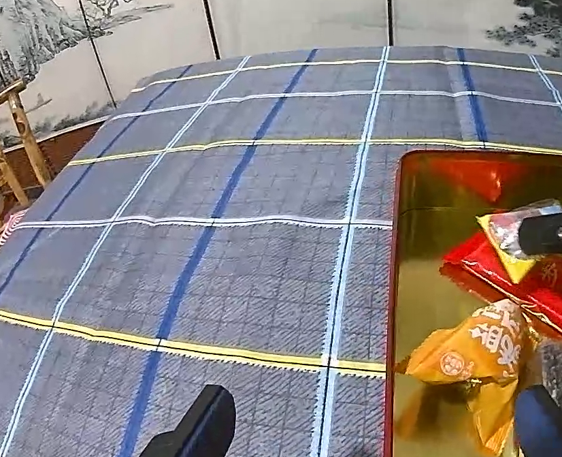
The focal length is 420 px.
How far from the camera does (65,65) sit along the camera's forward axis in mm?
1361

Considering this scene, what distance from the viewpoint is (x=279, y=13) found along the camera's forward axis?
1.059m

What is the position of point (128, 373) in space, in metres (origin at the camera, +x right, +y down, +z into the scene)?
(-0.097, 0.084, 0.234)

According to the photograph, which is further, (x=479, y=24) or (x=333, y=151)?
(x=479, y=24)

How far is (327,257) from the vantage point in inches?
10.56

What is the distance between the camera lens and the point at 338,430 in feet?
0.598

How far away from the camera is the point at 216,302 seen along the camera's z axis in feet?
0.851

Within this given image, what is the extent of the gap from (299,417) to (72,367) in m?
0.161

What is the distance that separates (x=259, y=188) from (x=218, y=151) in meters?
0.090

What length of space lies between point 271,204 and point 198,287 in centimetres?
8.8

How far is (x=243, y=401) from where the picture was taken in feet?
0.672

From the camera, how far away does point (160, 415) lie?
209 millimetres

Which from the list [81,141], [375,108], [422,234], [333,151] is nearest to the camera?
[422,234]

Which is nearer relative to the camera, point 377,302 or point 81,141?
point 377,302

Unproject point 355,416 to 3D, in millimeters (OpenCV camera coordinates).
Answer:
(34, 90, 185)

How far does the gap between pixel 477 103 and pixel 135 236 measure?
14.07 inches

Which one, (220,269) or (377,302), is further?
(220,269)

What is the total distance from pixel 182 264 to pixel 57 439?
0.149 meters

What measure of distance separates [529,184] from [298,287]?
0.553 ft

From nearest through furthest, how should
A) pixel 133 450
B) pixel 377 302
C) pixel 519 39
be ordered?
1. pixel 133 450
2. pixel 377 302
3. pixel 519 39

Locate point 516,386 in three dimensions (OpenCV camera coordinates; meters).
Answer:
(0.098, 0.066, 0.148)

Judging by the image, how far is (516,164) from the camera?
0.239 meters

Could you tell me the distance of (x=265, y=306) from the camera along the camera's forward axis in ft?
0.814
